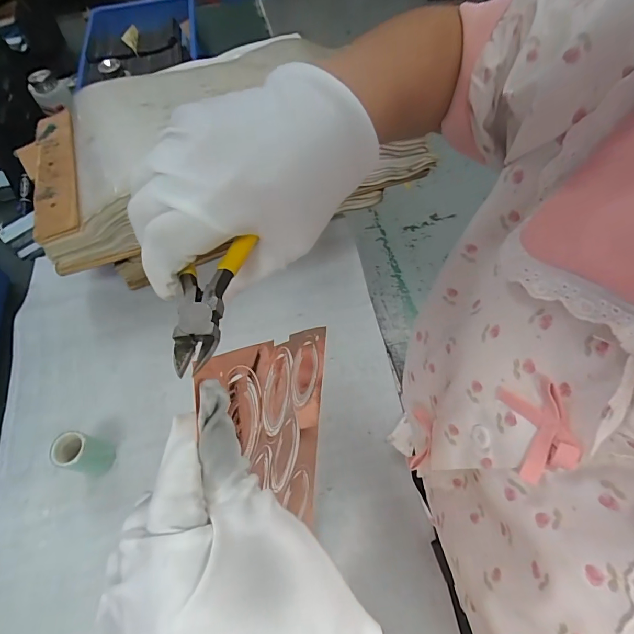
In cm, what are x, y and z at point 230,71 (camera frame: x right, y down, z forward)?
(-13.4, -38.0, 61.8)

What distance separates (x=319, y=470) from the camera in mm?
457

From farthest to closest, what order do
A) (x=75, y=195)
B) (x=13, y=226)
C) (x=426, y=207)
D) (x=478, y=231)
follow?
(x=426, y=207) → (x=13, y=226) → (x=75, y=195) → (x=478, y=231)

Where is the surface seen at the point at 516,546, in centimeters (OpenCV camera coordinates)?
(10.3, 11.8, 20.6)

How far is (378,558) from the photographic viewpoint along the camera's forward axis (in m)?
0.411

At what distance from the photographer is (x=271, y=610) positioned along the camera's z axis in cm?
12.7

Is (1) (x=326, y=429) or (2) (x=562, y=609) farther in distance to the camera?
(1) (x=326, y=429)

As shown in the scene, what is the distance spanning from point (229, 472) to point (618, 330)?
17.5 centimetres

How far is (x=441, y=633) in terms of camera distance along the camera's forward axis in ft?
1.244

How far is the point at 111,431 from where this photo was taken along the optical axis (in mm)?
498

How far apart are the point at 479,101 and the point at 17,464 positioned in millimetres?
605

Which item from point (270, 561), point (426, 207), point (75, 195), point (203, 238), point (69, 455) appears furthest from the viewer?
point (426, 207)

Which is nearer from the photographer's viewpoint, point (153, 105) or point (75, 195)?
point (75, 195)

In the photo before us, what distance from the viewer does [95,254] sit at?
0.519 meters

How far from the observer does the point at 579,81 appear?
0.192 m

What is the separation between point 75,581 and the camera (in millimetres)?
420

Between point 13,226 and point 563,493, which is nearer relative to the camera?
point 563,493

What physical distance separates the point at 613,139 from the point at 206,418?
0.767 ft

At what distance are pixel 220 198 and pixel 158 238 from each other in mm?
32

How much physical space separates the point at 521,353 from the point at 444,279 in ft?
0.274

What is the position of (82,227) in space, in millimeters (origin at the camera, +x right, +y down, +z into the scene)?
(-285, -108, 483)

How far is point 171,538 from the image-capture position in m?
0.132

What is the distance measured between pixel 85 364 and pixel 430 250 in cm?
129.5
